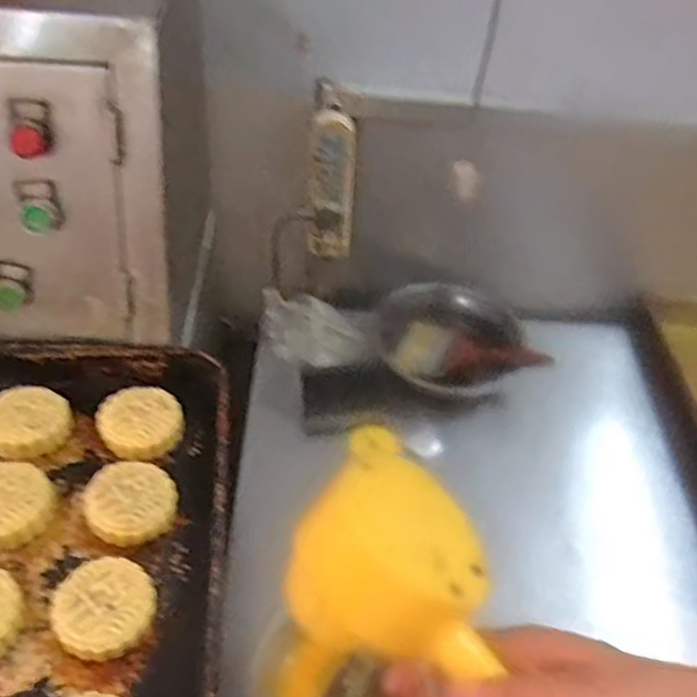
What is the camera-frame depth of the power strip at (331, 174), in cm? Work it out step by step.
Edges: (332, 108), (327, 258)
Real span across the line of sight ≈ 18.9 cm
Span in the image = √((332 − 327)² + (258 − 108)²) = 150 px
Focal length ≈ 700 px
Distance from the camera = focal length × real span / span in the image = 700 × 18.9 / 150 = 88.2 cm
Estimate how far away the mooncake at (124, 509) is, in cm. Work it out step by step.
Edges: (81, 504), (177, 504)
Real span across the line of sight ≈ 7.7 cm
Span in the image = 177 − 81 = 96 px
Distance from the camera = focal length × real span / span in the image = 700 × 7.7 / 96 = 56.1 cm
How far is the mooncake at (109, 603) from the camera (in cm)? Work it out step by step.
Edges: (49, 609), (156, 609)
Real span across the line of sight ≈ 7.6 cm
Span in the image = 156 − 49 = 107 px
Distance from the camera = focal length × real span / span in the image = 700 × 7.6 / 107 = 49.7 cm
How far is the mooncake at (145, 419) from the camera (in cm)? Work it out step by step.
Edges: (95, 424), (184, 424)
Real span across the line of sight ≈ 7.8 cm
Span in the image = 184 − 95 = 89 px
Distance from the camera = focal length × real span / span in the image = 700 × 7.8 / 89 = 61.3 cm
